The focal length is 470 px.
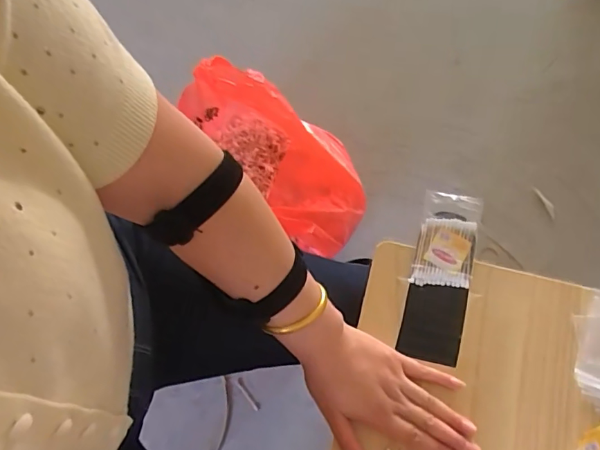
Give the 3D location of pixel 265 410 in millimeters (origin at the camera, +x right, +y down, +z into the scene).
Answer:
(-66, 360, 916)

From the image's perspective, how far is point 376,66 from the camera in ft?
3.926

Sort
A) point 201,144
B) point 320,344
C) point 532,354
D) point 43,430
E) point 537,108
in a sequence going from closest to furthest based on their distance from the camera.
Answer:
point 43,430 < point 201,144 < point 320,344 < point 532,354 < point 537,108

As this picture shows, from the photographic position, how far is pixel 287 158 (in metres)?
0.985

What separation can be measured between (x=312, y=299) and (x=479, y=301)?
0.202m

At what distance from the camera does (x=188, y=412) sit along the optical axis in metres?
0.923

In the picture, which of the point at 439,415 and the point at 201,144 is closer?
the point at 201,144

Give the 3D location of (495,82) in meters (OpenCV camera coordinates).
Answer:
(0.468, -0.339, 1.113)

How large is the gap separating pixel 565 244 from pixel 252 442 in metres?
0.766

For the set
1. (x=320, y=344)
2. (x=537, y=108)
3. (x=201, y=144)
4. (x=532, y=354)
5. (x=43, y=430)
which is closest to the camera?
(x=43, y=430)

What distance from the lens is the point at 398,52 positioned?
1190 mm

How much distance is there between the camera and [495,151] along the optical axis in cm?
109.0

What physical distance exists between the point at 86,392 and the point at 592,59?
1299mm

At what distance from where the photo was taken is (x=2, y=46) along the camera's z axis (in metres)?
0.201

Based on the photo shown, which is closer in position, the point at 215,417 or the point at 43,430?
the point at 43,430

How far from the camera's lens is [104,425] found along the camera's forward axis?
294 millimetres

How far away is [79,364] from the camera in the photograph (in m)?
0.242

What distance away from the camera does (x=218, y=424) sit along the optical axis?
91.7 cm

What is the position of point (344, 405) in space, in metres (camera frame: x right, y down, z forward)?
(0.041, 0.165, 0.431)

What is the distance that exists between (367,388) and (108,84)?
1.099ft

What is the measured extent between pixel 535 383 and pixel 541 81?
887mm

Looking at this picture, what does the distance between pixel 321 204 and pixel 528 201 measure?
1.575 ft

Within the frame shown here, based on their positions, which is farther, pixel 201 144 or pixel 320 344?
pixel 320 344
